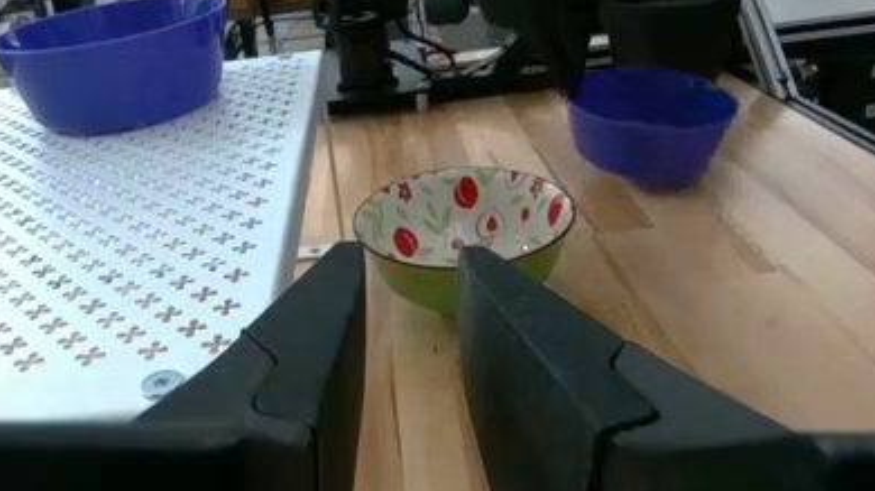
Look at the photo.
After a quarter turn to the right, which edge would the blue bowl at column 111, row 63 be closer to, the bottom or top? Top
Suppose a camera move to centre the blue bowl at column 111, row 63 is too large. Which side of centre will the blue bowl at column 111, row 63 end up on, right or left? Right
